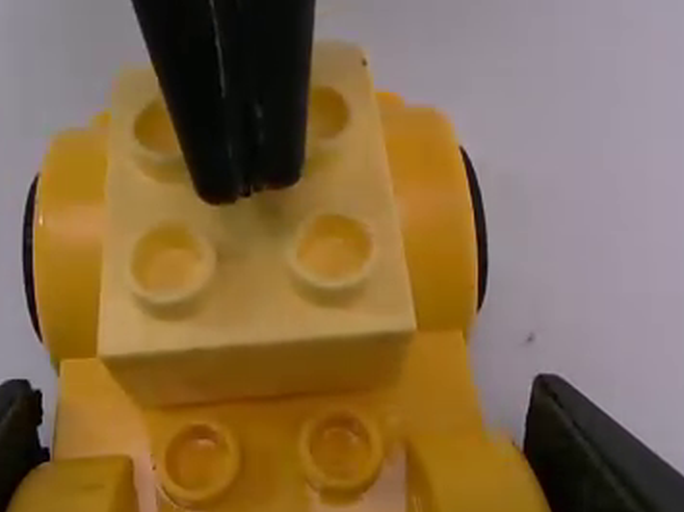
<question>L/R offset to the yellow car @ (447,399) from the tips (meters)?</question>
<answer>Something like 0.02 meters to the right.</answer>
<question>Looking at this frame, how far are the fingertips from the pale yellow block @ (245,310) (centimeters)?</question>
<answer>It's 3 centimeters.</answer>
